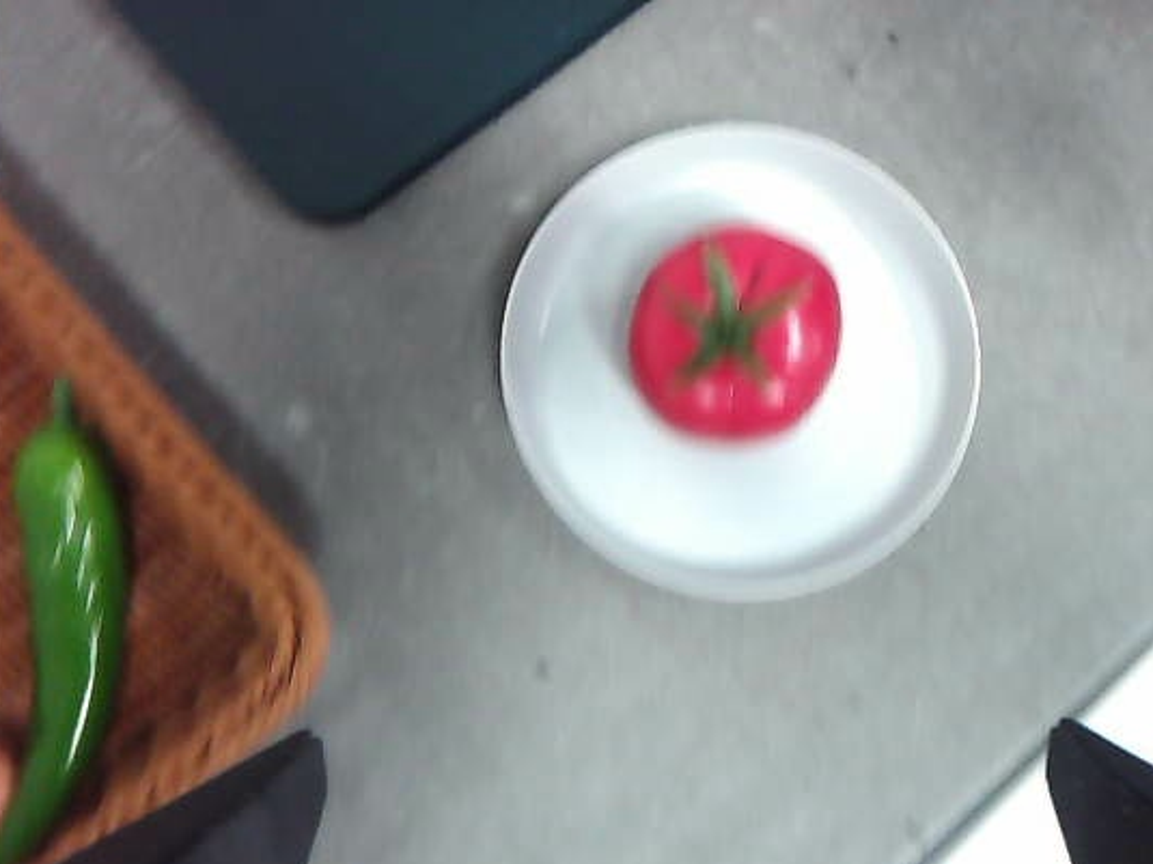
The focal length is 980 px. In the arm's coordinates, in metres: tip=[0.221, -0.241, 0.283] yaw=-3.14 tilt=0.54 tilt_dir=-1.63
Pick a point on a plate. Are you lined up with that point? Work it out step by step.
Plate: at (768, 518)
Where the gripper would land: (671, 714)
Gap right in the image: about 0.039 m
Gap up in the image: about 0.076 m
Image right, in the arm's axes = (cos(yaw), sin(yaw)) = (cos(-3.14), sin(-3.14)) = (-1.000, -0.002)
Image up, in the arm's axes = (-sin(yaw), cos(yaw)) = (0.002, -1.000)
Move = gap right * image right + gap up * image up = 0.039 * (-1.000, -0.002) + 0.076 * (0.002, -1.000) = (-0.039, -0.076) m
Target = tip + move = (0.221, -0.241) + (-0.039, -0.076) = (0.182, -0.317) m
Length of the move = sqrt((-0.039)^2 + (-0.076)^2) = 0.085 m
Lined up (within 0.02 m)? 0.085 >= 0.02, so no
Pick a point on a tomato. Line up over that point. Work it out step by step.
Tomato: at (740, 311)
Where the gripper would land: (671, 714)
Gap right in the image: about 0.023 m
Gap up in the image: about 0.138 m
Image right, in the arm's axes = (cos(yaw), sin(yaw)) = (cos(-3.14), sin(-3.14)) = (-1.000, -0.002)
Image up, in the arm's axes = (-sin(yaw), cos(yaw)) = (0.002, -1.000)
Move = gap right * image right + gap up * image up = 0.023 * (-1.000, -0.002) + 0.138 * (0.002, -1.000) = (-0.023, -0.138) m
Target = tip + move = (0.221, -0.241) + (-0.023, -0.138) = (0.198, -0.379) m
Length of the move = sqrt((-0.023)^2 + (-0.138)^2) = 0.140 m
Lined up to begin with (within 0.02 m)? 0.140 >= 0.02, so no
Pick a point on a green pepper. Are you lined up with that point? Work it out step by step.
Green pepper: at (63, 490)
Where the gripper would land: (671, 714)
Gap right in the image: about -0.207 m
Gap up in the image: about 0.077 m
Image right, in the arm's axes = (cos(yaw), sin(yaw)) = (cos(-3.14), sin(-3.14)) = (-1.000, -0.002)
Image up, in the arm's axes = (-sin(yaw), cos(yaw)) = (0.002, -1.000)
Move = gap right * image right + gap up * image up = -0.207 * (-1.000, -0.002) + 0.077 * (0.002, -1.000) = (0.207, -0.077) m
Target = tip + move = (0.221, -0.241) + (0.207, -0.077) = (0.428, -0.318) m
Length of the move = sqrt(0.207^2 + (-0.077)^2) = 0.221 m
Lined up (within 0.02 m)? 0.221 >= 0.02, so no
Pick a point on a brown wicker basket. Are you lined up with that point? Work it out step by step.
Brown wicker basket: at (227, 640)
Where the gripper would land: (671, 714)
Gap right in the image: about -0.164 m
Gap up in the image: about 0.028 m
Image right, in the arm's axes = (cos(yaw), sin(yaw)) = (cos(-3.14), sin(-3.14)) = (-1.000, -0.002)
Image up, in the arm's axes = (-sin(yaw), cos(yaw)) = (0.002, -1.000)
Move = gap right * image right + gap up * image up = -0.164 * (-1.000, -0.002) + 0.028 * (0.002, -1.000) = (0.164, -0.028) m
Target = tip + move = (0.221, -0.241) + (0.164, -0.028) = (0.385, -0.269) m
Length of the move = sqrt(0.164^2 + (-0.028)^2) = 0.166 m
Lined up (within 0.02 m)? 0.166 >= 0.02, so no
